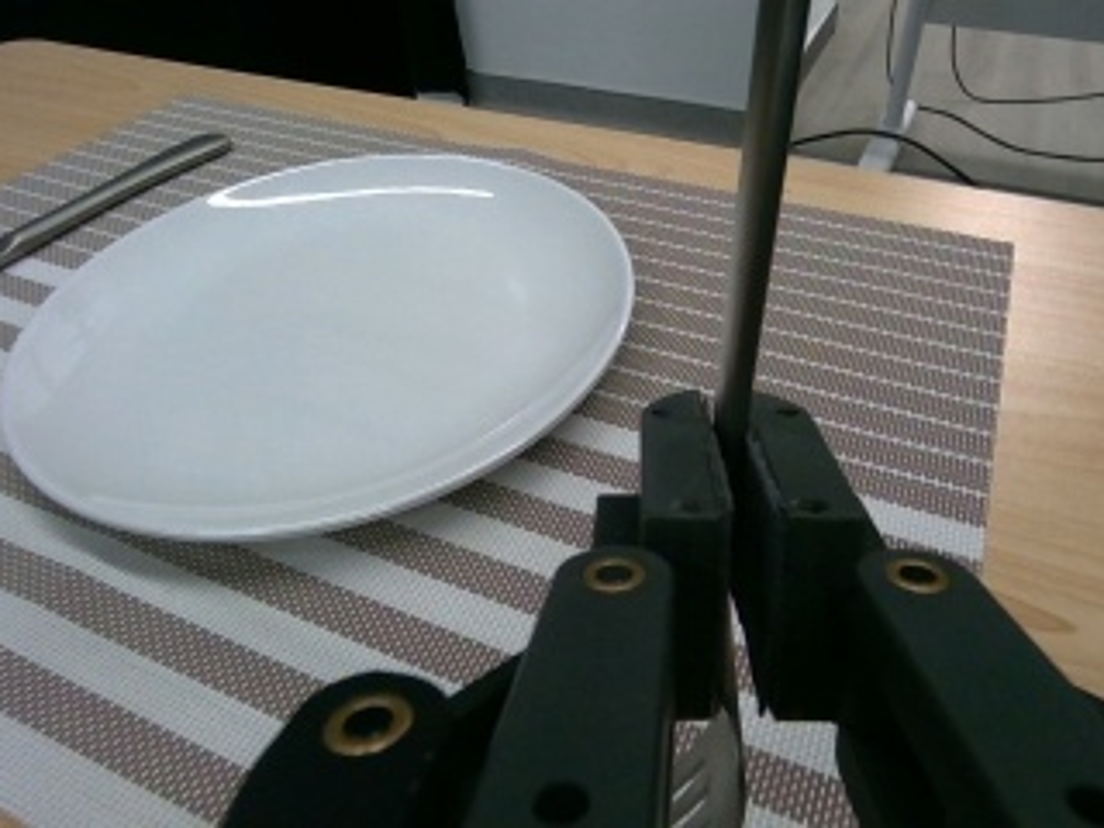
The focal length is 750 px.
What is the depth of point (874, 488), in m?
0.215
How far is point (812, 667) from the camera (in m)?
0.077
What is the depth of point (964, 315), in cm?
27.0
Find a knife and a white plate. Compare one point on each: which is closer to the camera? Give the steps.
Knife: pixel (70, 208), depth ≈ 32.4 cm
White plate: pixel (312, 326), depth ≈ 26.7 cm
Depths: 26.7 < 32.4
Answer: white plate
